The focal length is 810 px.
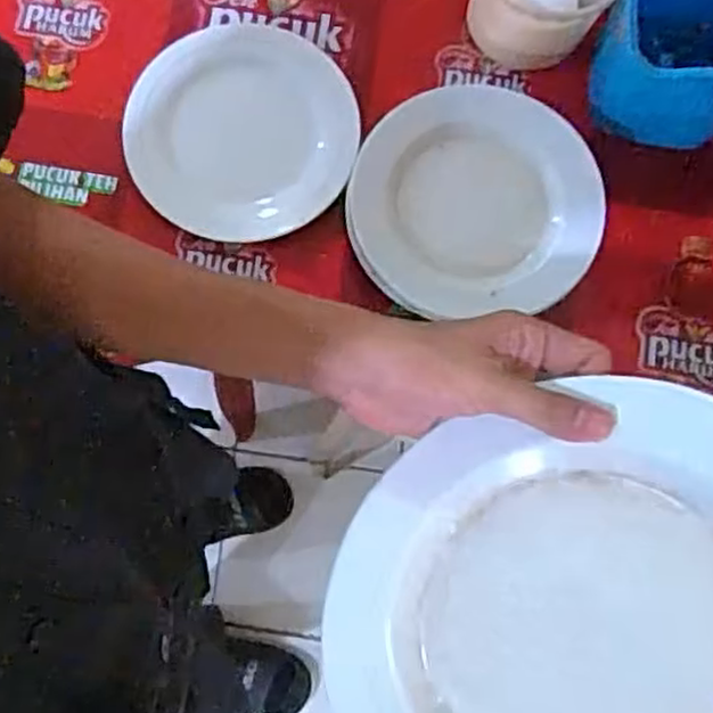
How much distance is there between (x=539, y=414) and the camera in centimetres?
40.9

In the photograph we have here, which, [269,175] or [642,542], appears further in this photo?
[269,175]

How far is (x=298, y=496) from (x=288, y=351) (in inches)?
42.29

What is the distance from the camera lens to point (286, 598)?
1426mm

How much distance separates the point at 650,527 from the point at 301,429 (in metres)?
1.14

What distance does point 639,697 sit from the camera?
0.35m

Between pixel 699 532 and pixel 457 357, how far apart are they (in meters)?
0.13

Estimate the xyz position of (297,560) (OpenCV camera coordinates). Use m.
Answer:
(-0.106, 0.355, 1.421)

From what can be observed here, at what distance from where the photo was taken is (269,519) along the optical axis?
1.45 m

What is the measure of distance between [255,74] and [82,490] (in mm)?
475

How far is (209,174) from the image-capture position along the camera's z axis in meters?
0.73

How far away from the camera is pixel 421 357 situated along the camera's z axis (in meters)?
0.42

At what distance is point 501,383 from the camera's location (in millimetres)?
412

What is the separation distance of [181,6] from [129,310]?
0.54 m

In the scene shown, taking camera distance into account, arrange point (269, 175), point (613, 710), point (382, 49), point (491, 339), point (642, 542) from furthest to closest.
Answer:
point (382, 49) → point (269, 175) → point (491, 339) → point (642, 542) → point (613, 710)

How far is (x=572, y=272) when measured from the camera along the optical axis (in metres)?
0.74

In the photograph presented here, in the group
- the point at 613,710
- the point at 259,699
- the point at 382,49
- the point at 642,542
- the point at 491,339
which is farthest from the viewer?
the point at 259,699

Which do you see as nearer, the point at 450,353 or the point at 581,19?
the point at 450,353

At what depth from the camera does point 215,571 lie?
1.41 meters

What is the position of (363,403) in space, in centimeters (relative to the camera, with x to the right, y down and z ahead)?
(0.3, 2.5, 43.4)

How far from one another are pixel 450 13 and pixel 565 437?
0.59 m

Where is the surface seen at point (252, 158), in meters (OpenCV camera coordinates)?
(-0.097, -0.183, 0.733)

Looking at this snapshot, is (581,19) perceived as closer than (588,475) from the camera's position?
No
